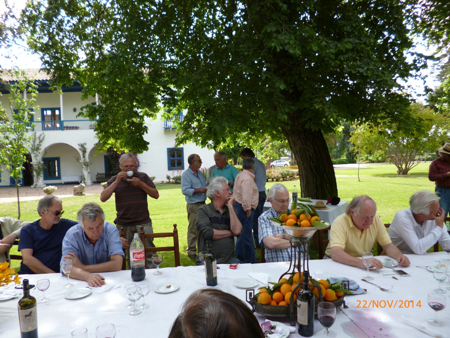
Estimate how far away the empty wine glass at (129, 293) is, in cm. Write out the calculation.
Edge pixels: (128, 283), (131, 308)
True size ≈ 18.6 cm
Size in pixels = √((131 - 128)² + (308 - 283)²) = 25 px
Focal length ≈ 300 px
Distance from the camera = focal length · true size / size in pixels = 300 · 18.6 / 25 = 223.2 cm
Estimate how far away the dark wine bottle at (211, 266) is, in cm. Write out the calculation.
Edge pixels: (209, 240), (211, 286)
True size ≈ 39.4 cm
Size in pixels = √((211 - 209)² + (286 - 240)²) = 46 px
Distance from the camera = focal length · true size / size in pixels = 300 · 39.4 / 46 = 257.0 cm
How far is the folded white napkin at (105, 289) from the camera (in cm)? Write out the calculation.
Edge pixels: (92, 290), (120, 284)
True size ≈ 24.9 cm
Size in pixels = √((120 - 92)² + (290 - 284)²) = 29 px
Distance from the camera = focal length · true size / size in pixels = 300 · 24.9 / 29 = 257.6 cm
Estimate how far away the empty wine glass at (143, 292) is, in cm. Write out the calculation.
Edge pixels: (142, 283), (145, 309)
True size ≈ 18.8 cm
Size in pixels = √((145 - 142)² + (309 - 283)²) = 26 px
Distance from the camera = focal length · true size / size in pixels = 300 · 18.8 / 26 = 216.9 cm
